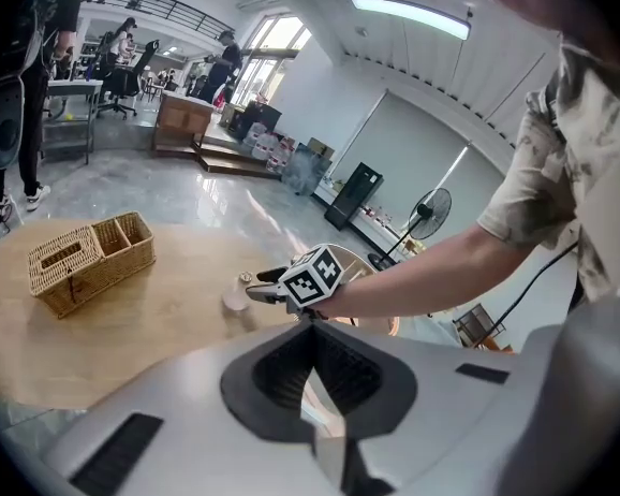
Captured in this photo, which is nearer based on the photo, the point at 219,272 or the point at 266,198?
the point at 219,272

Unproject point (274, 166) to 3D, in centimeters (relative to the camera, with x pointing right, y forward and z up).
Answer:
(-65.9, 270.9, 147.4)

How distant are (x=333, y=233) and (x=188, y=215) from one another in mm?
1839

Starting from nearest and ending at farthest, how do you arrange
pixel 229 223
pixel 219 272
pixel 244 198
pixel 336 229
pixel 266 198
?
pixel 219 272 < pixel 229 223 < pixel 244 198 < pixel 266 198 < pixel 336 229

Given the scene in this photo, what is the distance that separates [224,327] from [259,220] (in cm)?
140.8

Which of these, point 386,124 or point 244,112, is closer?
point 386,124

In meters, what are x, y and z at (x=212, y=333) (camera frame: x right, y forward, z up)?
(-0.230, 0.331, -0.206)

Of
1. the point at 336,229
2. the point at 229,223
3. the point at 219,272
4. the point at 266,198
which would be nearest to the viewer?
the point at 219,272

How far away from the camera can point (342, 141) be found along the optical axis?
2.686 m

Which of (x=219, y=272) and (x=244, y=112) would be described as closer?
(x=219, y=272)

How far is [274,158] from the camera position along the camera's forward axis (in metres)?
2.623

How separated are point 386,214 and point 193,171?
9.997ft

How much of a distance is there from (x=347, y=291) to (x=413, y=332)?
1.943 metres

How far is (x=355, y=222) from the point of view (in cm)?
290.6

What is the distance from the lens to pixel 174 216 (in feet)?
3.427

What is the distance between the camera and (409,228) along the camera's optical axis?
2.127 meters

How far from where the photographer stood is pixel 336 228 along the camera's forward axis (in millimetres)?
2615

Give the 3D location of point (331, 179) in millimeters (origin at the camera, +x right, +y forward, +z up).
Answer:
(437, 3027, 1350)

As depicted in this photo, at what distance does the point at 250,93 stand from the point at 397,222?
547.5 centimetres

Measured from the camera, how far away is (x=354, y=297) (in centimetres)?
26.3

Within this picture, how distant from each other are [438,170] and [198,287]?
331.2 centimetres

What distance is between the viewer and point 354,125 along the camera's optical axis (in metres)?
2.500

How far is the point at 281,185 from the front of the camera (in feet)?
9.060
